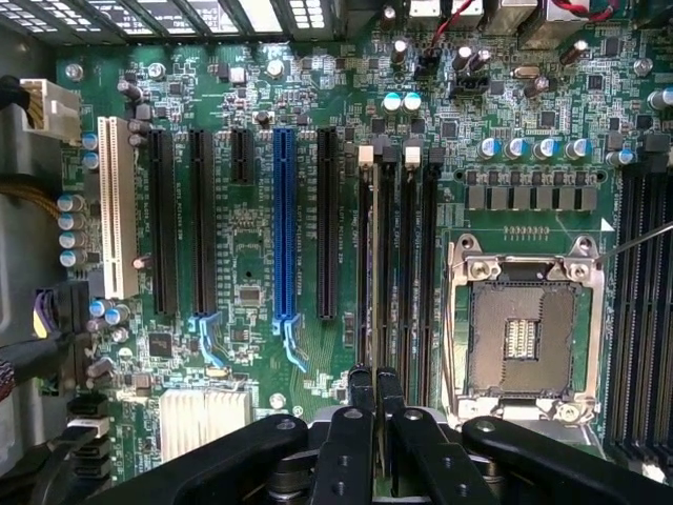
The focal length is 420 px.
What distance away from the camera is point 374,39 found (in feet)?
0.638

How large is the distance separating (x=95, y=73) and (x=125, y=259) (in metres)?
0.094

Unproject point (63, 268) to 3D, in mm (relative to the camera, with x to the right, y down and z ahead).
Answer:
(-141, 6, 213)

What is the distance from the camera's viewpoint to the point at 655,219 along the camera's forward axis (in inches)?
7.56

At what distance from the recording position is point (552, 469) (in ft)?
0.278

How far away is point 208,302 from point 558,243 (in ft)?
0.566

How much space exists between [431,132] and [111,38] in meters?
0.159

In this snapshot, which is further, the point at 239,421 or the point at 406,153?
the point at 239,421

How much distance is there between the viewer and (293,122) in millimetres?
200

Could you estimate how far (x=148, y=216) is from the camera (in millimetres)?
206

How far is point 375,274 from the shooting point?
197mm

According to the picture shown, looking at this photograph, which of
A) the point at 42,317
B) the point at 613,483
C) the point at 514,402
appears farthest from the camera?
the point at 514,402

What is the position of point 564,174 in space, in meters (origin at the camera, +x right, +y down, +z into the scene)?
(0.108, -0.039, 0.194)

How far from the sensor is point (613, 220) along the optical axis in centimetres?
19.6

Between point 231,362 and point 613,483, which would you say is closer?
point 613,483

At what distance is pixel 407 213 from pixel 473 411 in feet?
0.342

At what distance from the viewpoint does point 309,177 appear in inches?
7.94

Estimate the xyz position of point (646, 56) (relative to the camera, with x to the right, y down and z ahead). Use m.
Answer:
(0.144, -0.093, 0.190)

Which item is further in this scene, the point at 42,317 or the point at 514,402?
the point at 514,402

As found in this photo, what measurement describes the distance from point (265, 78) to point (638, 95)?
176 millimetres

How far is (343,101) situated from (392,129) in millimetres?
27

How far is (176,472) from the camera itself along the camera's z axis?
8.1cm

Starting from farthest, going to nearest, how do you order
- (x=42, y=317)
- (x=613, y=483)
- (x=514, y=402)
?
(x=514, y=402) > (x=42, y=317) > (x=613, y=483)
